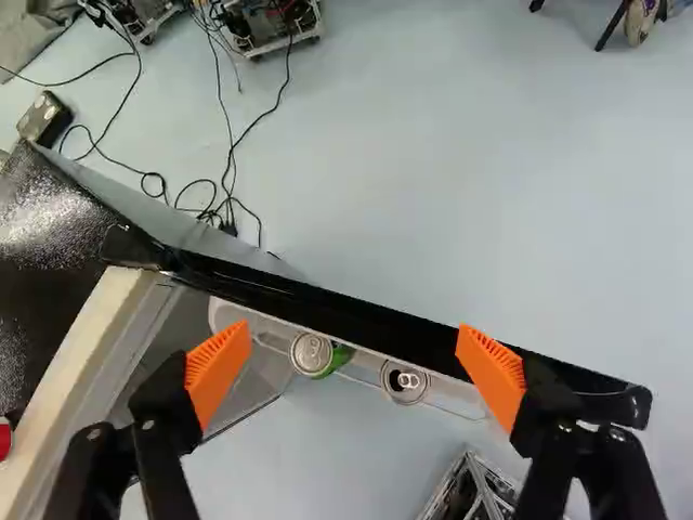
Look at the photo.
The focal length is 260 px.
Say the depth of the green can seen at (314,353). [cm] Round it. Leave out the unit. 30
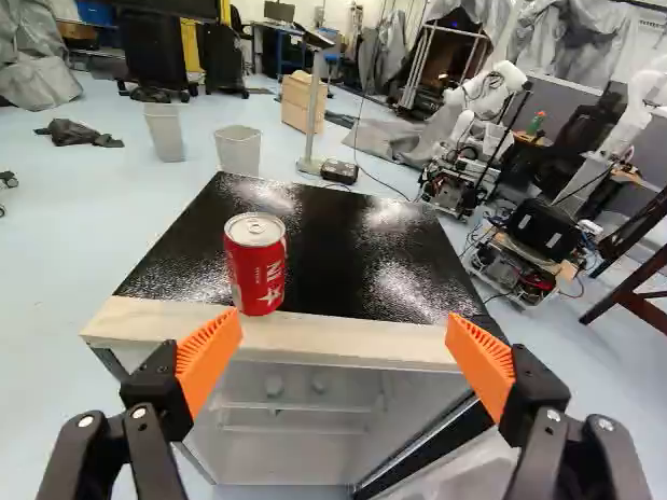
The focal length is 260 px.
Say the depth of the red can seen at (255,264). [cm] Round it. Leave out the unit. 26
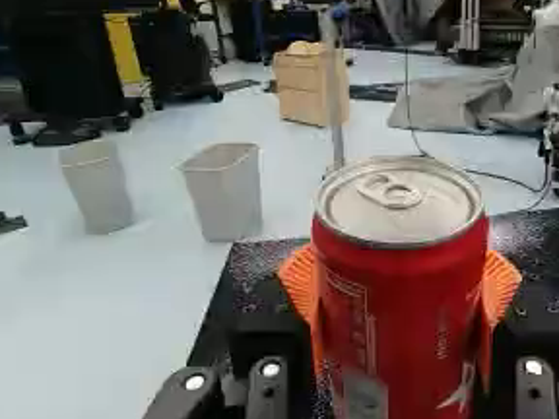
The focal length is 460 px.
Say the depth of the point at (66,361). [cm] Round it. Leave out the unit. 171
